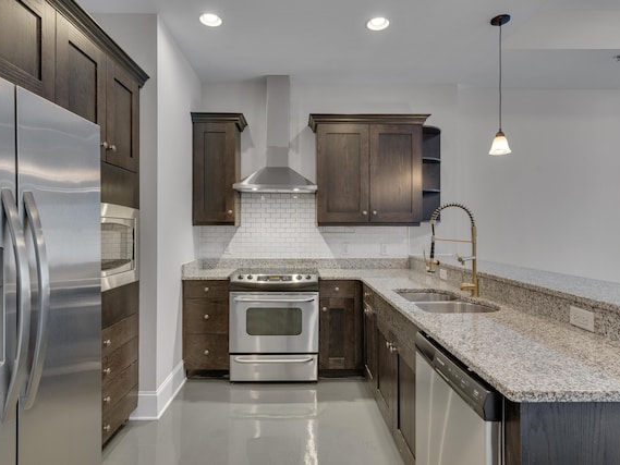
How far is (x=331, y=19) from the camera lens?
2.72 meters

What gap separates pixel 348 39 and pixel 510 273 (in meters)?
2.23

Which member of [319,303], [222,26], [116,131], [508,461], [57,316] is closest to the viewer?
[508,461]

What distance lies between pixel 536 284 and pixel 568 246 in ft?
9.72

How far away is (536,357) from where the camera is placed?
3.96ft

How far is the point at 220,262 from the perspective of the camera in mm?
3904

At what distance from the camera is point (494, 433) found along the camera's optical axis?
1.06 m

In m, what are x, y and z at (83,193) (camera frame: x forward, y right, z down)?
(1.44, -0.92, -0.16)

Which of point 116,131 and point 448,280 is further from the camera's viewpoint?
point 448,280

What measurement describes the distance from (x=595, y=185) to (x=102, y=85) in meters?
4.94

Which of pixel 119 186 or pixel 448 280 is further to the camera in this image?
pixel 448 280

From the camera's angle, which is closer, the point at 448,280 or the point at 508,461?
the point at 508,461

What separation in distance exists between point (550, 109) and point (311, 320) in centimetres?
363

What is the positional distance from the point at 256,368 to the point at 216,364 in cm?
39

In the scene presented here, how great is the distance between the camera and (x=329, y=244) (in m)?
4.00

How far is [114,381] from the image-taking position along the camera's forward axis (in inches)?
87.7

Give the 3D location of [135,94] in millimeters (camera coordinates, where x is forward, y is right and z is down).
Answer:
(2530, -1237, -981)

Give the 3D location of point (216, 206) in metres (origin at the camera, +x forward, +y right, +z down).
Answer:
(3.55, -0.93, -0.26)

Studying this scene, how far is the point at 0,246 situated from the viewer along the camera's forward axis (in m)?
1.05

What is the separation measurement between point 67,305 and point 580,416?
5.53 feet

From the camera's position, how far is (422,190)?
376 cm

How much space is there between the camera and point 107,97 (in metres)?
2.15

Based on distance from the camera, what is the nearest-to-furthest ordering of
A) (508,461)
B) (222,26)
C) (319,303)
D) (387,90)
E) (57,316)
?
(508,461) → (57,316) → (222,26) → (319,303) → (387,90)
